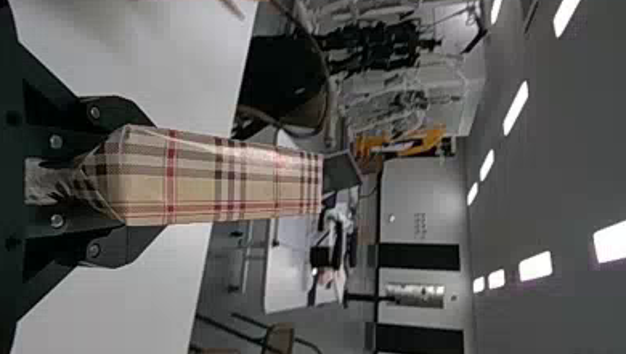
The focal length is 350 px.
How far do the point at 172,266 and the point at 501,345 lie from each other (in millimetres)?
7567

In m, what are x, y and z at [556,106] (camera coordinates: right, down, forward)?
(2.816, -0.819, 3.979)

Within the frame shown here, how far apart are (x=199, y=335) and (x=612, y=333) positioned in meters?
3.29

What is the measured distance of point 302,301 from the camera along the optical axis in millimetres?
1375

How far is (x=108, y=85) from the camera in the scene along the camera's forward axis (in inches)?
15.14

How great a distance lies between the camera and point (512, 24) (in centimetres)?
539.3

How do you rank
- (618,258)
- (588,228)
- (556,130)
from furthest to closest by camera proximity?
(556,130) > (588,228) > (618,258)

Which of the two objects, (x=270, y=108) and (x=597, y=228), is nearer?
(x=270, y=108)

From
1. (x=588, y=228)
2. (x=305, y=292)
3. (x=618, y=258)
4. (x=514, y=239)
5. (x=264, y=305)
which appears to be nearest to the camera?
(x=264, y=305)

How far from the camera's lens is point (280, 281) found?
115.7 centimetres

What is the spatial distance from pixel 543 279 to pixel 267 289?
4628mm

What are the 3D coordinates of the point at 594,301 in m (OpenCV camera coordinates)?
(2.580, 1.149, 3.129)

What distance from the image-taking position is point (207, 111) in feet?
1.89

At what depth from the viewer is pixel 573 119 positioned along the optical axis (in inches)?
139.22

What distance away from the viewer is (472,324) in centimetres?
903.3

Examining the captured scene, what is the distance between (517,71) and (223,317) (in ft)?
17.93

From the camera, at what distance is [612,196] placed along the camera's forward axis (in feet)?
9.41

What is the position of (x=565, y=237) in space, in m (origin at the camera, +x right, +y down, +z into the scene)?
(2.765, 0.669, 3.744)

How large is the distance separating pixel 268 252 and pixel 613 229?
10.111ft

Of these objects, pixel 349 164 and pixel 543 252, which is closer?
pixel 349 164

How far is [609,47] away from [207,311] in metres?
3.75

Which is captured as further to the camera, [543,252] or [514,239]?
[514,239]

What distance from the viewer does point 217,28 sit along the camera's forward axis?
2.007 ft
